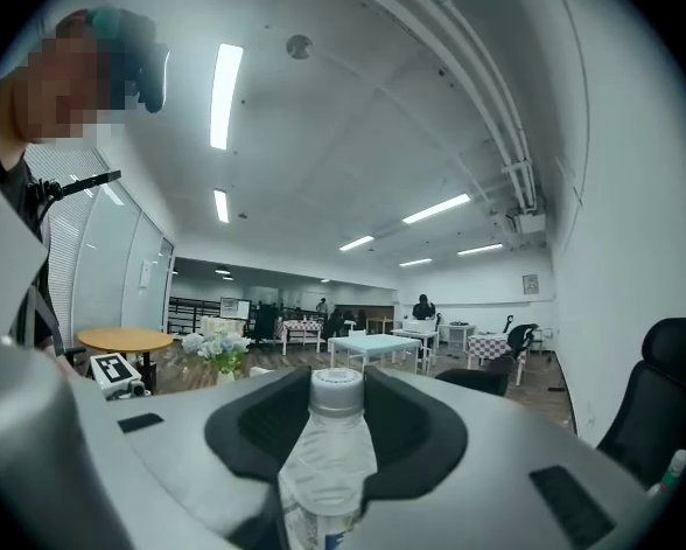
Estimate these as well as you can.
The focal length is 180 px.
Input: Tell me the distance between the camera and point (x=417, y=284). [meters]
Output: 6.45 m
Input: Please determine whether point (x=343, y=259) is closer to the camera than point (x=365, y=147). True or false?
Output: false
Input: How far off is point (x=445, y=282) from whoever took this picture (meters)?
Output: 5.64 m
